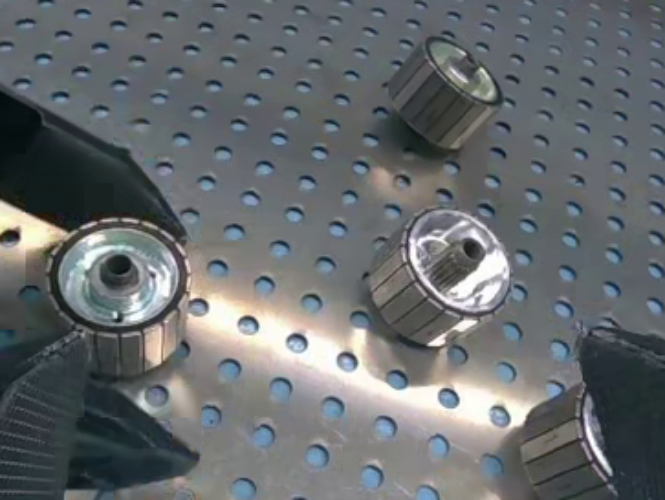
Operator: Farther one, the point at (2,134) or the point at (528,129)?
Robot: The point at (528,129).
Operator: Based on this photo, what's the distance between the point at (94,162) and the point at (119,402)?
Robot: 6.9 centimetres.
Operator: From where this photo was taken, how far away is the point at (119,402)?
Robot: 16.3 centimetres.
Operator: What depth does the camera see the point at (530,147) at?
Robot: 30.8 centimetres.
Operator: If I'm looking through this camera, how far away is the point at (649,160)?
Robot: 32.2 centimetres.
Operator: i need the depth for the point at (94,162)
Robot: 19.4 centimetres.
